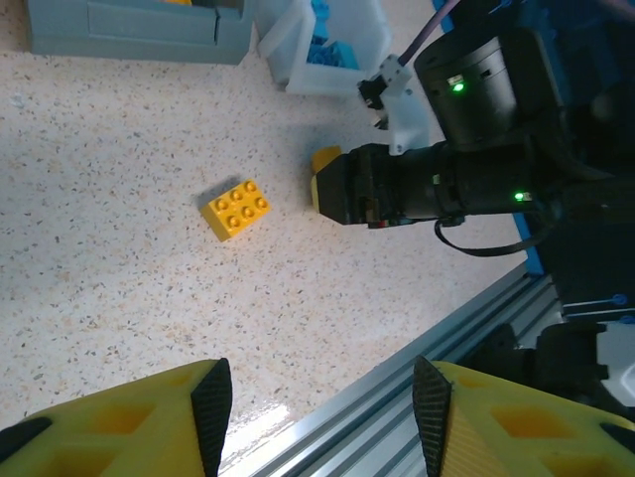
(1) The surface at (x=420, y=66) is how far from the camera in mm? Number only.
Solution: 228
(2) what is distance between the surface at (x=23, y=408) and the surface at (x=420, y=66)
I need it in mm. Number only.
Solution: 300
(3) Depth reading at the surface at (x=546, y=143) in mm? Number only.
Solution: 209
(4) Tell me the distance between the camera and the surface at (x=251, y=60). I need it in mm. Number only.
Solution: 383
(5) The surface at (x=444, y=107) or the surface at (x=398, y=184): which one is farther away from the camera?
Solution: surface at (x=398, y=184)
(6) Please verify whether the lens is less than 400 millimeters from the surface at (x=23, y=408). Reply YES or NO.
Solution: YES
